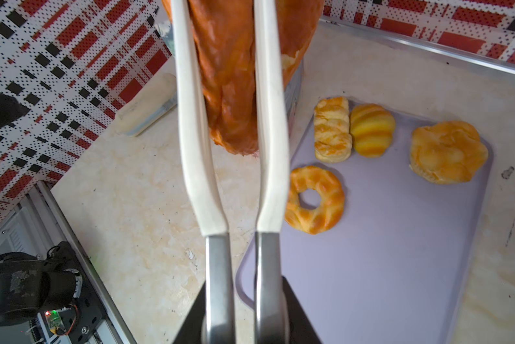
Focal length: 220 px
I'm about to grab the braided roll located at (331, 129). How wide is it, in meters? It's about 0.056 meters across.
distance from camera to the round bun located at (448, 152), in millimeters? It's 298 millimeters away.
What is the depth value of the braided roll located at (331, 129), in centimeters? Around 36.0 centimeters.
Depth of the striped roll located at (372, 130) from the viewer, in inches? Roughly 13.6 inches from the viewpoint.
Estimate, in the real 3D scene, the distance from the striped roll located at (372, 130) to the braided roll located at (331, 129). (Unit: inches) Estimated: 2.4 inches.
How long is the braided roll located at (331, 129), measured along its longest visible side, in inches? It's 4.3 inches long.
